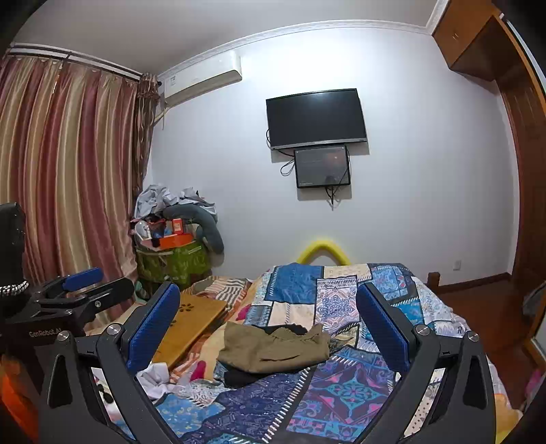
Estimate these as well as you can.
Looking at this photo, what's the depth of pixel [349, 204]?
1.46 metres
Looking at this photo, what's the depth of pixel [362, 95]?
1.27 metres
Looking at this photo, what's the depth of pixel [435, 269]?
1.31 metres
Looking at this photo, what's the depth of pixel [212, 396]?
0.34 metres
Looking at this photo, what's the depth of pixel [285, 151]?
1.53 metres
Looking at this photo, what's the depth of pixel [430, 136]?
1.15 metres
is the camera less than 0.2 metres away from pixel [190, 390]
No
